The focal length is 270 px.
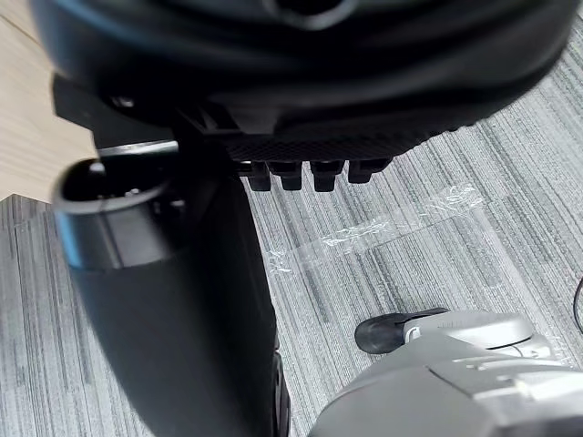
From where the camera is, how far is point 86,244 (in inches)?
1.64

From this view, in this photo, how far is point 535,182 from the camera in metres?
0.544

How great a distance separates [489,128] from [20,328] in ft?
4.326

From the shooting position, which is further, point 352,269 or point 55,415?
point 55,415

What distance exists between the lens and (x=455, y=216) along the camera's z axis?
0.569 m

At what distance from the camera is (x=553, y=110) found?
0.558 m

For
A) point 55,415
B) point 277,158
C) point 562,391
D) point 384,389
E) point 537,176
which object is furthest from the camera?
point 55,415

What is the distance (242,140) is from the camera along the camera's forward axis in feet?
0.204

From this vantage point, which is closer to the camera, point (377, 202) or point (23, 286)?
point (377, 202)

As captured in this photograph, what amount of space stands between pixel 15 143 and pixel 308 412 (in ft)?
2.215

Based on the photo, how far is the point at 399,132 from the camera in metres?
0.061

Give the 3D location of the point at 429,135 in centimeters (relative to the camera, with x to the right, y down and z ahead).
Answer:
(3.1, -2.1, 6.6)

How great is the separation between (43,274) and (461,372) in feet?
3.441

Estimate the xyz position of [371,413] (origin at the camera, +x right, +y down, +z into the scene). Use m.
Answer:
(0.035, 0.092, 0.132)

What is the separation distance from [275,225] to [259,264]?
0.592m

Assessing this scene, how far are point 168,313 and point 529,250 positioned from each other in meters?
0.671

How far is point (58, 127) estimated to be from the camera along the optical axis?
0.458 metres

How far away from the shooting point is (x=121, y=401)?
26.09 inches

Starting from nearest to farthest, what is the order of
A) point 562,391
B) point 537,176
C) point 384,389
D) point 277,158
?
1. point 277,158
2. point 562,391
3. point 384,389
4. point 537,176

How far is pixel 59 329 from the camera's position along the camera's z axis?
741mm

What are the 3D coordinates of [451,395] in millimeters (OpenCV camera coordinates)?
(68, 77, 122)

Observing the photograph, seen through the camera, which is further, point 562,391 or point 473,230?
point 473,230

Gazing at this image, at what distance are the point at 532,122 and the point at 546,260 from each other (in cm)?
28.3
